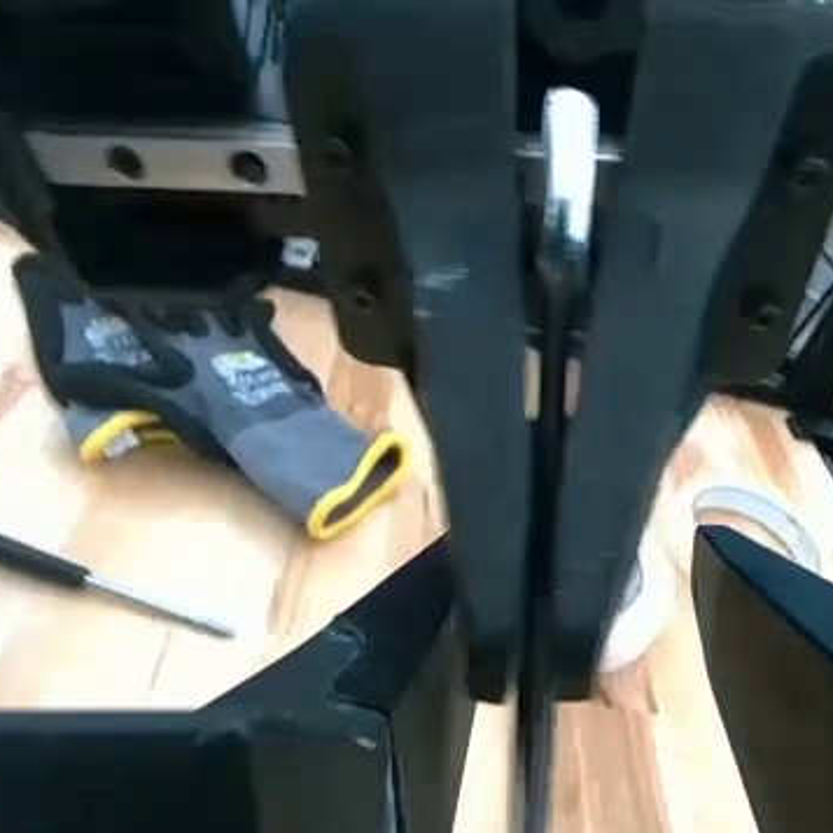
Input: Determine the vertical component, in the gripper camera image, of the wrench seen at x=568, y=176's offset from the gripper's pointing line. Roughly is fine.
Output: About 5cm up.
